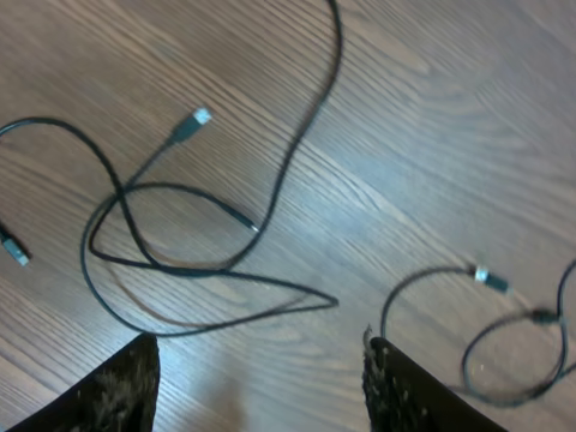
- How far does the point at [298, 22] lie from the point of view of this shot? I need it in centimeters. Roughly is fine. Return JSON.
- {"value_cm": 36}
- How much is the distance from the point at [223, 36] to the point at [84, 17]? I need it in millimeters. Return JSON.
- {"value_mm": 127}
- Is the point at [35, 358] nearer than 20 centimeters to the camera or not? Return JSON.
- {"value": false}
